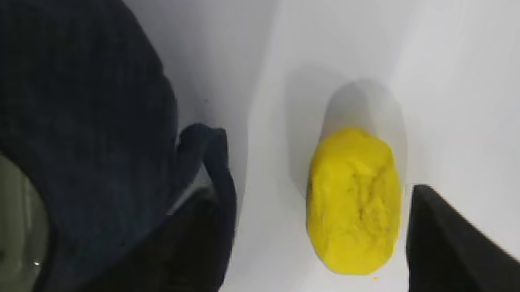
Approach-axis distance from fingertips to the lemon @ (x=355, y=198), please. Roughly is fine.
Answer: Around 9cm forward.
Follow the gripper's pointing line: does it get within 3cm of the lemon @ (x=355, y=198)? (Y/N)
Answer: N
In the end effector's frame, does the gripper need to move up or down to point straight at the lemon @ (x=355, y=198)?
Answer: Go down.
